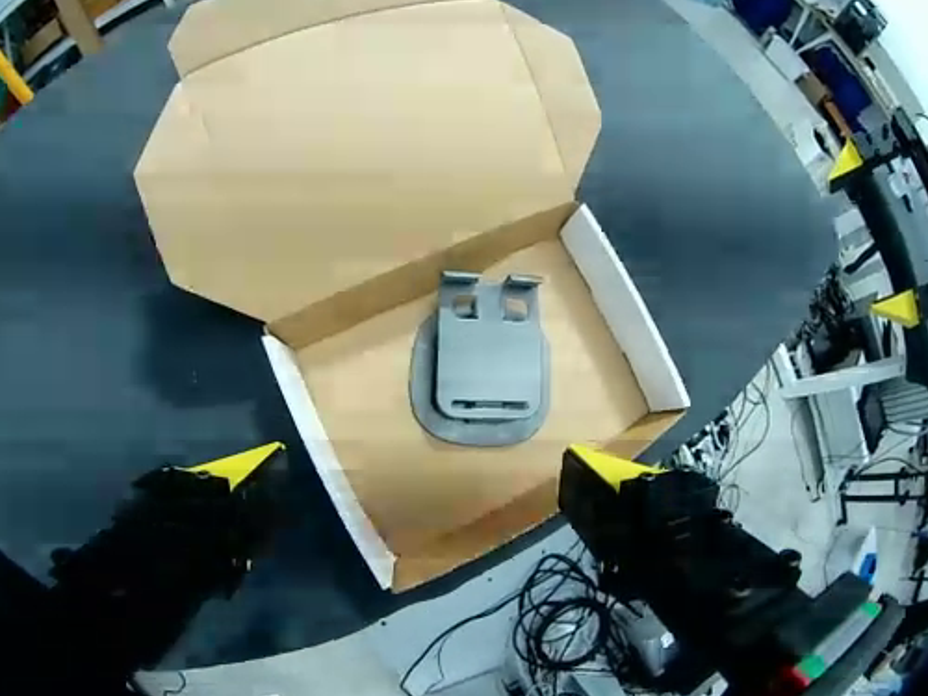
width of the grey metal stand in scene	76 mm.
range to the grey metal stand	205 mm.
